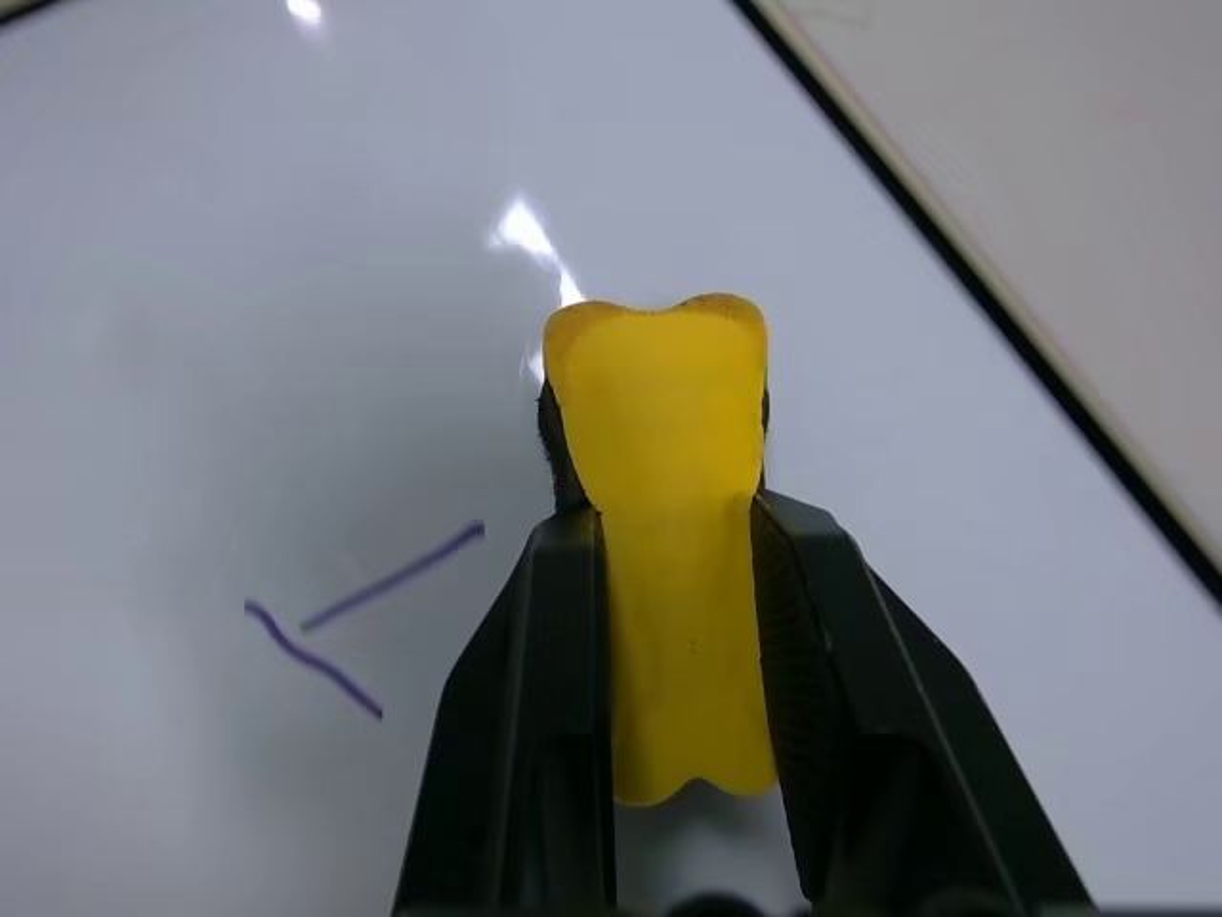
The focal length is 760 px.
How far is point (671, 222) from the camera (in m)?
0.15
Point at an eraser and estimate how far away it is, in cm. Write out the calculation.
Pixel: (659, 499)
Opposite edges: (654, 309), (684, 786)
Apparent span = √((684 − 654)² + (786 − 309)²) = 478 px
Actual span ≈ 6.1 cm
Depth = focal length × actual span ÷ apparent span = 760 × 6.1 ÷ 478 = 9.7 cm
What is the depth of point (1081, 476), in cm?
13.9
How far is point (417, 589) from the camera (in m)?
0.14
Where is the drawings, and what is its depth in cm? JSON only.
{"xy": [396, 579], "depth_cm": 13.6}
